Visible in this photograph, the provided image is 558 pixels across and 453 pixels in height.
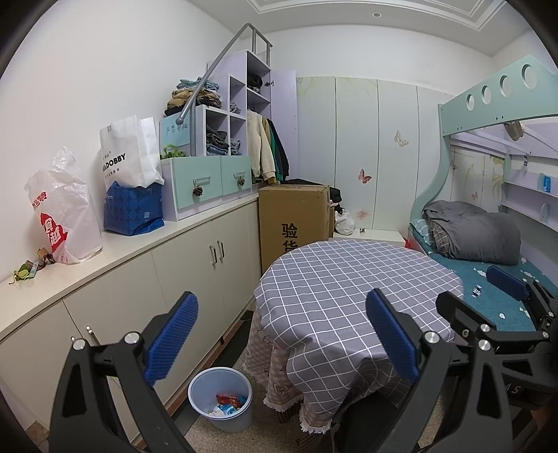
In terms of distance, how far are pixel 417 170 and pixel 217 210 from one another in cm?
174.4

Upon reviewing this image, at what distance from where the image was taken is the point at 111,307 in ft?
1.582

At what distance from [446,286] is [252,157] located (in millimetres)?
1412

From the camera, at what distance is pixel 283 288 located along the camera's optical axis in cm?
52.0

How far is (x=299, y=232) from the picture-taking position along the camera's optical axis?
55.63 inches

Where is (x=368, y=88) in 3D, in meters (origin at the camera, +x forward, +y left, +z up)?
(1.535, -0.813, 1.329)

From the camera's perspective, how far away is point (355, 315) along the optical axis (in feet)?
1.335

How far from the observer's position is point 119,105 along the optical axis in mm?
747

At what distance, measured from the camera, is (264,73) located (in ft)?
5.420

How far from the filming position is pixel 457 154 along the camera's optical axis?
142.0 centimetres

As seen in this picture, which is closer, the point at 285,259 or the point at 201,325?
the point at 285,259

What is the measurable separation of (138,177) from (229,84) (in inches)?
34.95

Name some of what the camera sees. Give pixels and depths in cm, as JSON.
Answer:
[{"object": "white countertop", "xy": [146, 237], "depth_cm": 71.1}, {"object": "pale blue plastic bin", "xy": [220, 397], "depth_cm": 72.4}]

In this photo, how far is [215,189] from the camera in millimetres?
1152

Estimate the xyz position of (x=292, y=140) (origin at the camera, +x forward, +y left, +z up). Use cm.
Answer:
(184.5, -11.3, 84.7)

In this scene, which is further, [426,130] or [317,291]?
[426,130]

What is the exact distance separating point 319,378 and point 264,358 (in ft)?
1.043

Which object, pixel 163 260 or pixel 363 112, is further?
pixel 363 112
